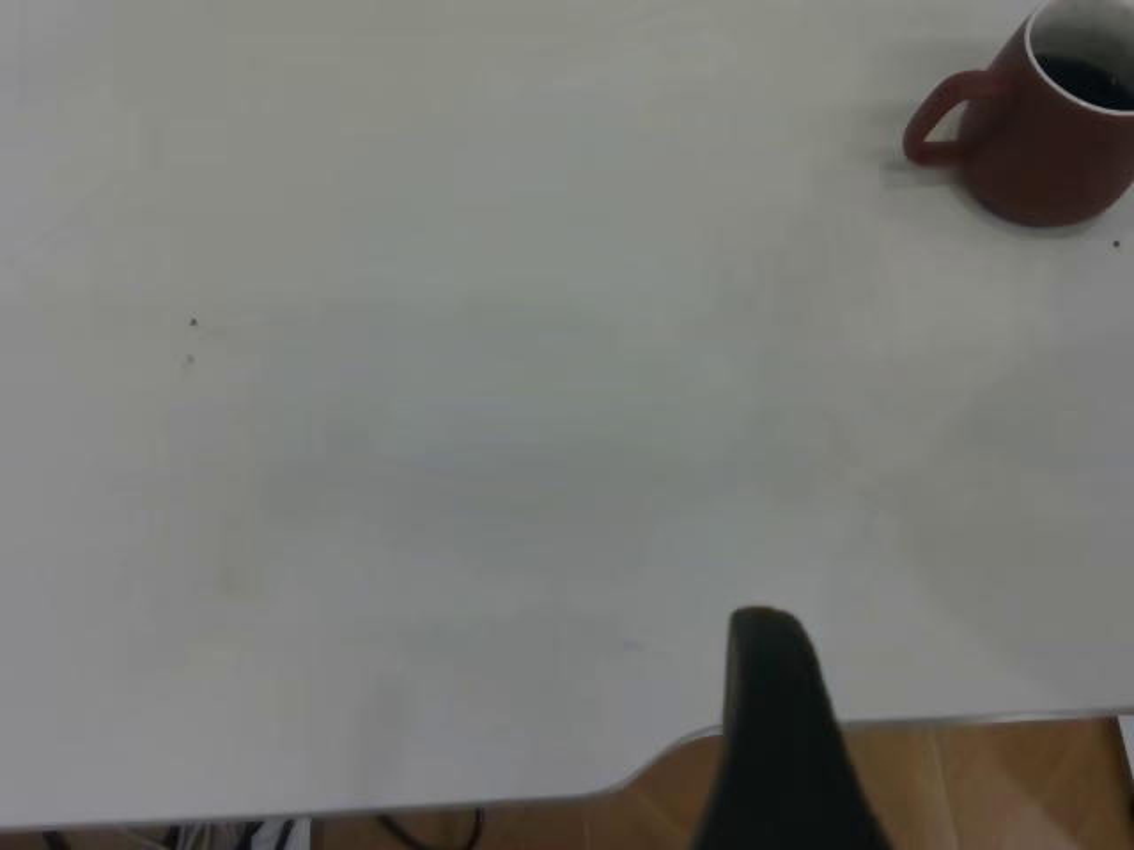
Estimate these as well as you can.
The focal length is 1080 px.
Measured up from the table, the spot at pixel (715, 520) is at 0 inches.
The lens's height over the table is 19 inches.
